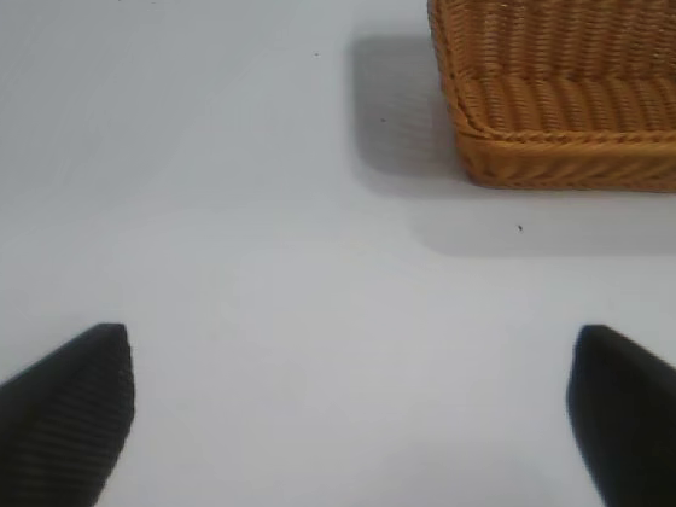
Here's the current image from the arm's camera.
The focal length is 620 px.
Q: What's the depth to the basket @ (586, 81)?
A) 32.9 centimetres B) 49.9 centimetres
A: B) 49.9 centimetres
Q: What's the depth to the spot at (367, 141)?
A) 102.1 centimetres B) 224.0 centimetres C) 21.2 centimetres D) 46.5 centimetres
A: D) 46.5 centimetres
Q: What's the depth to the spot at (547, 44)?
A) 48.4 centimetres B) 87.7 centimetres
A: A) 48.4 centimetres
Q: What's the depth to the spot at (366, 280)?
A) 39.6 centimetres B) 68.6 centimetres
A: A) 39.6 centimetres
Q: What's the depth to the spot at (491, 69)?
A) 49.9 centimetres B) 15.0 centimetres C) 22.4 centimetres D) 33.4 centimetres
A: A) 49.9 centimetres
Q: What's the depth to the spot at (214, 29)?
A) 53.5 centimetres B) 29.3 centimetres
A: A) 53.5 centimetres
